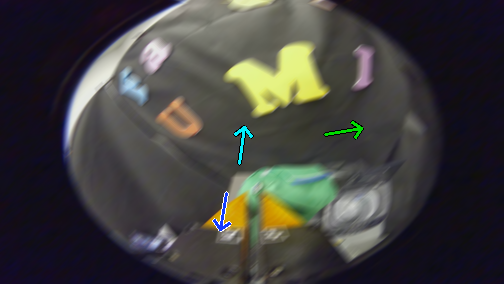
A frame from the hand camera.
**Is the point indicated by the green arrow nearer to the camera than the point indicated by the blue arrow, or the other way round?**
the point indicated by the blue arrow

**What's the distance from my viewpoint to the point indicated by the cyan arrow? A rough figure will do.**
~0.71 meters

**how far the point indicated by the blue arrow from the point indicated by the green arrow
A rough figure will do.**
~0.90 meters

